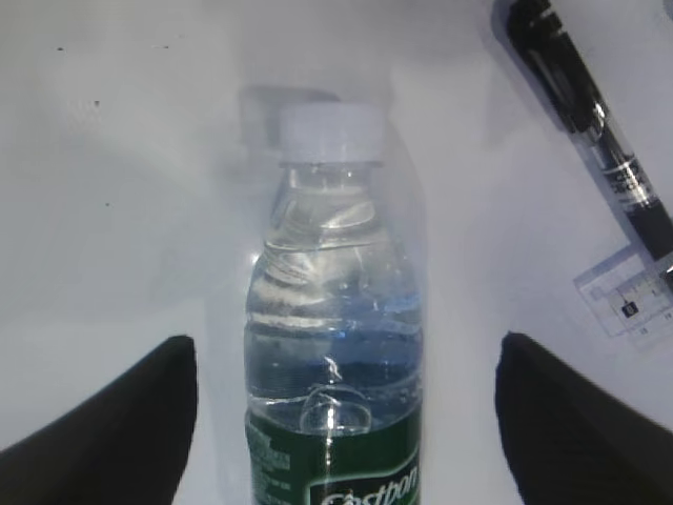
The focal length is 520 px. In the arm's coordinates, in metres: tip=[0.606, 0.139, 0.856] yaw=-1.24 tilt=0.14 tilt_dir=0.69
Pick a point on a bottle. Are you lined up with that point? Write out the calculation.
Bottle: pixel (334, 336)
Spot straight below the gripper: (350, 317)
Gap right in the image ≈ -0.005 m
Gap up in the image ≈ -0.006 m
Image right, in the arm's axes = (cos(yaw), sin(yaw)) = (cos(-1.24), sin(-1.24)) = (0.325, -0.946)
Image up, in the arm's axes = (-sin(yaw), cos(yaw)) = (0.946, 0.325)
Move = gap right * image right + gap up * image up = -0.005 * (0.325, -0.946) + (-0.006) * (0.946, 0.325) = (-0.007, 0.003) m
New position = tip + move = (0.606, 0.139) + (-0.007, 0.003) = (0.599, 0.142) m
Length of the move = sqrt((-0.007)^2 + 0.003^2) = 0.008 m
Lined up (within 0.02 m)? 0.008 < 0.02, so yes
